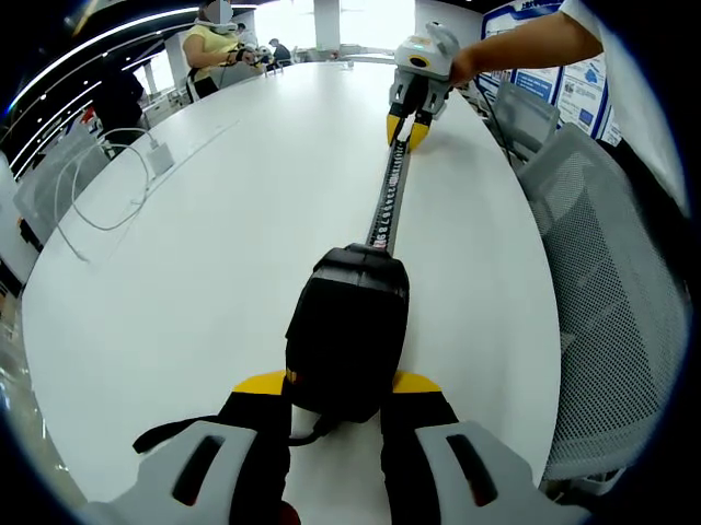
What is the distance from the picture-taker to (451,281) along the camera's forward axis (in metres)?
0.184

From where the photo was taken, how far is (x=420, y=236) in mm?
213

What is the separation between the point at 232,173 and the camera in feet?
0.928

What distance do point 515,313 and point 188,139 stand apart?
2.205 ft

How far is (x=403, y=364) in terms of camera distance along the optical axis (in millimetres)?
147

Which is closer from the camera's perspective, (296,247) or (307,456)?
(307,456)

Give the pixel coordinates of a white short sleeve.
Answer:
(630, 89)

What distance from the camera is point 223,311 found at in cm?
16.8

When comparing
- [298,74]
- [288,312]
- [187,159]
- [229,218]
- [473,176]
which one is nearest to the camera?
[288,312]

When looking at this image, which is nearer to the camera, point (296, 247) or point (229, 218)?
point (296, 247)

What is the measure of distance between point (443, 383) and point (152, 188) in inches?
18.95

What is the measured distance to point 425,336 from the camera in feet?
0.518

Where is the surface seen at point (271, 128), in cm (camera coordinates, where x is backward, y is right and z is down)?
(-37.5, -14.1, -26.5)

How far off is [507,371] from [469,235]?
140mm

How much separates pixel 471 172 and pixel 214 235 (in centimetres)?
35.1

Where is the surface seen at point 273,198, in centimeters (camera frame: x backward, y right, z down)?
(-24.5, -8.0, -7.6)

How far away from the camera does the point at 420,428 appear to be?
0.063 metres

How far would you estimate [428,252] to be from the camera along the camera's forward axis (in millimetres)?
202
